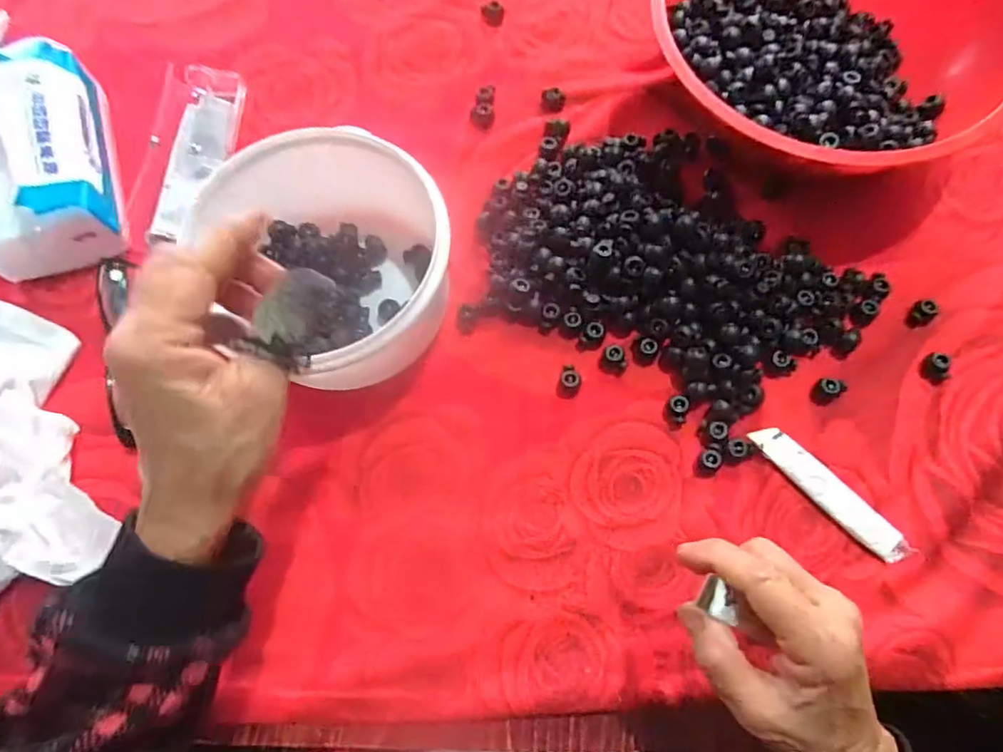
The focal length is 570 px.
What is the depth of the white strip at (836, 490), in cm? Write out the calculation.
Edges: (757, 430), (903, 559)
Physical size ≈ 12.2 cm
Size in the image = √((903 − 757)² + (559 − 430)²) = 195 px
Depth = focal length × physical size ÷ size in the image = 570 × 12.2 ÷ 195 = 35.7 cm
